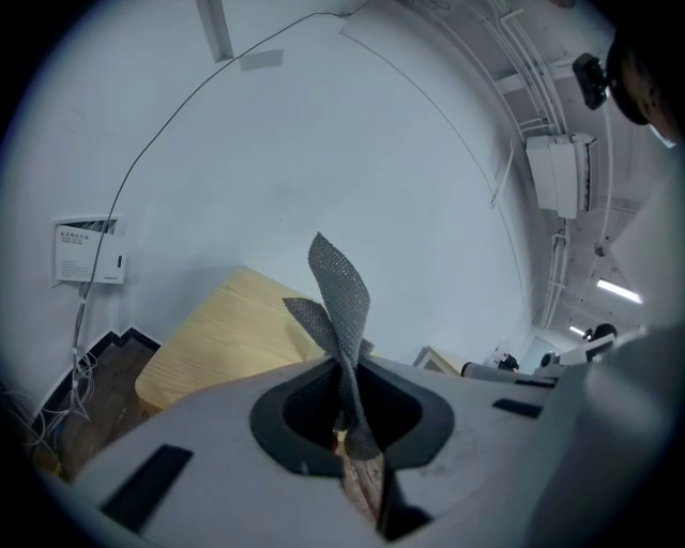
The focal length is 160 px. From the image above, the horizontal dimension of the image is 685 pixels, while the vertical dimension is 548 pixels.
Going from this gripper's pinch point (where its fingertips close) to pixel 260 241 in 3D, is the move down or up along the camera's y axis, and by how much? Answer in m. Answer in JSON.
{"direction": "up", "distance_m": 0.188}

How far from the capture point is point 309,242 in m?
0.68

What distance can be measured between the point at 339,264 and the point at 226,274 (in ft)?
2.31

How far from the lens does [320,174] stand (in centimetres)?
61.1

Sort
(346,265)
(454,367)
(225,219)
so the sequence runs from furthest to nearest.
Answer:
(454,367) > (225,219) > (346,265)

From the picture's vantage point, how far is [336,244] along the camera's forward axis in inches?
28.24

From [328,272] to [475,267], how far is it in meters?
1.50

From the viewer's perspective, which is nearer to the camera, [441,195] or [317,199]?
[317,199]

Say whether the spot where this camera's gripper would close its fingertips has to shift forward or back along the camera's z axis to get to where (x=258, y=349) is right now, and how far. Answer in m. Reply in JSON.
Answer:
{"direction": "forward", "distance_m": 0.177}

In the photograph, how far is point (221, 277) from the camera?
59.5cm

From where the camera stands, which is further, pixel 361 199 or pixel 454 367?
pixel 454 367

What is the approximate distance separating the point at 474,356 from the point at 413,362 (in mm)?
1341

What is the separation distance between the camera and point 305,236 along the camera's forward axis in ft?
2.18

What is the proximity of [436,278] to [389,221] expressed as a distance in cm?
53.3

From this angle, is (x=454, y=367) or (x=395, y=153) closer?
(x=395, y=153)

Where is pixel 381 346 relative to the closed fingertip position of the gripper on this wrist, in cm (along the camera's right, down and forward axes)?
(23.9, 42.2, 88.1)

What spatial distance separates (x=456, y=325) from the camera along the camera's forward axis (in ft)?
4.08

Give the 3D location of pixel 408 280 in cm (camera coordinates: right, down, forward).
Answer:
(37.8, 4.0, 90.5)

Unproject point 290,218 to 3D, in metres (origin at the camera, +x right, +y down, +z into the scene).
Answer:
(-0.219, -0.228, 0.626)

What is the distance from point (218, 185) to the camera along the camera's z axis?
0.49 metres

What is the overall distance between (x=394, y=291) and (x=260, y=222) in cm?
76.0

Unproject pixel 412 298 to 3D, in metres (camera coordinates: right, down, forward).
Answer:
(0.429, 0.150, 0.955)

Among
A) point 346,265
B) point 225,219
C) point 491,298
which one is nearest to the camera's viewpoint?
point 346,265

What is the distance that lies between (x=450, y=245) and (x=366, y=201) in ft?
2.18

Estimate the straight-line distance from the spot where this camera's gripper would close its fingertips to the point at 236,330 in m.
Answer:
0.30

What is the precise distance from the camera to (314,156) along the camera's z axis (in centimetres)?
58.1

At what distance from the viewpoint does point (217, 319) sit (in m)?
0.28
